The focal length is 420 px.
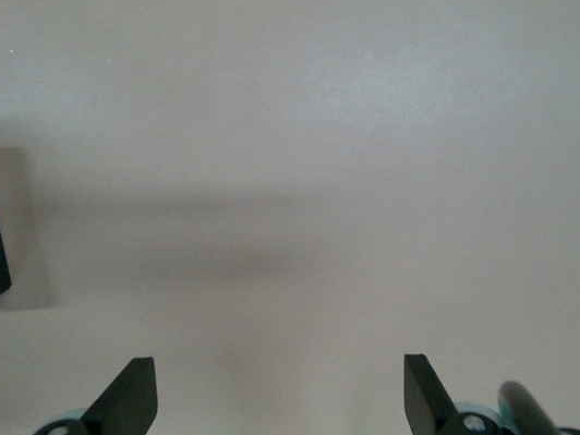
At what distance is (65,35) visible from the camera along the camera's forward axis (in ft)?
1.96

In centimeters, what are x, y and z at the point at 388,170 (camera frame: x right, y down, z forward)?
(14.2, -6.7, 60.0)

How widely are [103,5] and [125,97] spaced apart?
12.6cm

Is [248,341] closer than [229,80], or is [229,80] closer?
[229,80]

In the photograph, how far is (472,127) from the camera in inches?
22.79

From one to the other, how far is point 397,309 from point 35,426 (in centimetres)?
63.7

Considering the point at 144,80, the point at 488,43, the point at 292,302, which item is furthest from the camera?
the point at 292,302

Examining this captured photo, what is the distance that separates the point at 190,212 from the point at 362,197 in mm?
256

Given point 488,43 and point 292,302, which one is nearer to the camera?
point 488,43

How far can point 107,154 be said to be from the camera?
24.67 inches

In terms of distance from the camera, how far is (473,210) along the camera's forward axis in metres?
0.60

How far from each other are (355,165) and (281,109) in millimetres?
132

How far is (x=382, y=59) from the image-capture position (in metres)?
0.57

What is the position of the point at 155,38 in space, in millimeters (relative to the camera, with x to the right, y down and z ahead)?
(-187, -249, 587)

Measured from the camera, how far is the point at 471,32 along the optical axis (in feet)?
1.81

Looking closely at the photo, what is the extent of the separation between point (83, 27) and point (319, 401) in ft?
2.18

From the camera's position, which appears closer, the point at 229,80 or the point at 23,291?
the point at 229,80

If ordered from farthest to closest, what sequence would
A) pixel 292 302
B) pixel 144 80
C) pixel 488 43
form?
pixel 292 302 → pixel 144 80 → pixel 488 43

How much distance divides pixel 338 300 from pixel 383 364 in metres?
0.13

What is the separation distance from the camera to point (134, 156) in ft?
2.05

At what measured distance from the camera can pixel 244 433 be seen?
0.71 metres

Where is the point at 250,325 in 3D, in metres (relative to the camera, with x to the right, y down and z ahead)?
(-0.061, 0.168, 0.666)

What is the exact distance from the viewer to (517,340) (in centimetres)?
63.8
